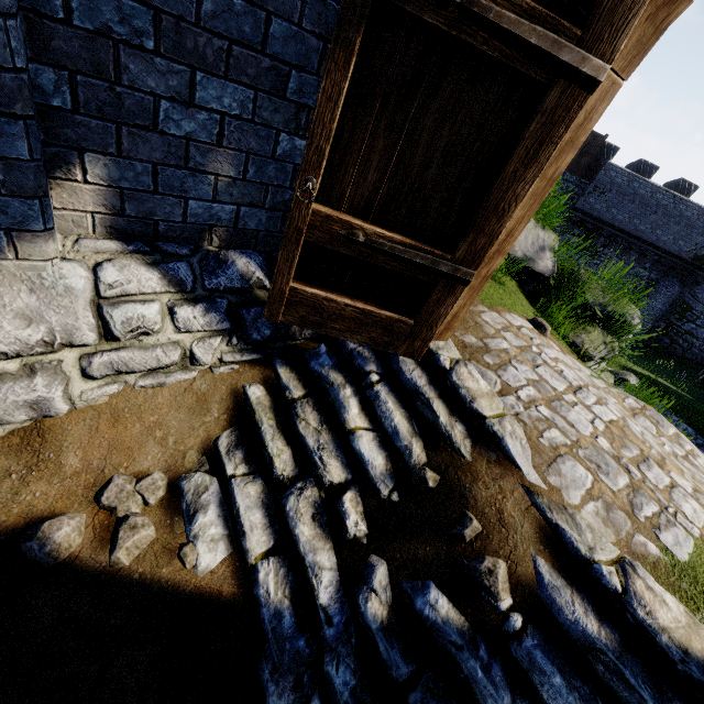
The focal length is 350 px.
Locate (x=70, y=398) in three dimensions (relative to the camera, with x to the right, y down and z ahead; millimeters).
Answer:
(-1876, 312, 2350)

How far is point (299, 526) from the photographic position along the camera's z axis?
242 centimetres

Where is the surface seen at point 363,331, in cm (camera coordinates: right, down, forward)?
(9, -16, 278)

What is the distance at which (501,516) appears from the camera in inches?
92.4

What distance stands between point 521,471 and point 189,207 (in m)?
3.10

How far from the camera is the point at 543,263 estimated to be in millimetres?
6426

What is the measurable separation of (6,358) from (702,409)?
72.2ft

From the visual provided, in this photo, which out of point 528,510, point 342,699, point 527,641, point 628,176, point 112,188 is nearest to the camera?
point 342,699

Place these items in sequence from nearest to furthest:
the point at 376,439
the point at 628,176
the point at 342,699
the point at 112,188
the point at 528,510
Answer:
1. the point at 342,699
2. the point at 112,188
3. the point at 528,510
4. the point at 376,439
5. the point at 628,176

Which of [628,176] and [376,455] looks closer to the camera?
[376,455]

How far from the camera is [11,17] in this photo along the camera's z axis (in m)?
1.43

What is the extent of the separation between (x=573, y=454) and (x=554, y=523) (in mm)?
787

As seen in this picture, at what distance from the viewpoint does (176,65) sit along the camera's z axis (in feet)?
6.44

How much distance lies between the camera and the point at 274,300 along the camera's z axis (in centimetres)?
258

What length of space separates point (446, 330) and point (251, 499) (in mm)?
2176

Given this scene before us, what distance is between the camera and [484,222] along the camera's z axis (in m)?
2.24

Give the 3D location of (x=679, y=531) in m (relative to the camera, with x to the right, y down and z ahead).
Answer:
(2.47, 1.36, 2.66)

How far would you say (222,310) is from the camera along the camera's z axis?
276 centimetres

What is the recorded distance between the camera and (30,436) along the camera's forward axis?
7.57 feet

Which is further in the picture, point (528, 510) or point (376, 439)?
point (376, 439)

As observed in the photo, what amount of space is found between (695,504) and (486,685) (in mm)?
2619

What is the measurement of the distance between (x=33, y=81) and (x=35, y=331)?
129 cm
